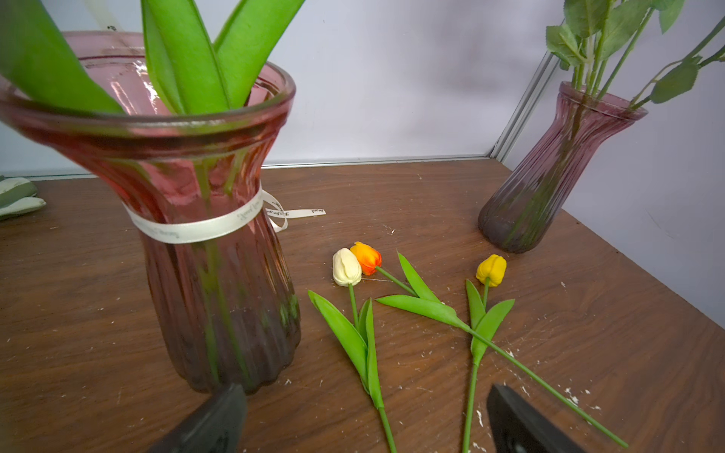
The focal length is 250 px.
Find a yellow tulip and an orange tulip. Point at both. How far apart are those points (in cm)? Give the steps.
Yellow tulip: pixel (492, 269), depth ≈ 35.3 cm
Orange tulip: pixel (368, 257), depth ≈ 32.2 cm
Gap in the image plane ≈ 17.3 cm
Depth gap = 35.3 - 32.2 = 3.1 cm
Straight-line distance = √(gap in the image plane² + depth gap²) = √(17.3² + 3.1²) = 17.6 cm
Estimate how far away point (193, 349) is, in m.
0.165
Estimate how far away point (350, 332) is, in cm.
25.4
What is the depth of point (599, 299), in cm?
40.0
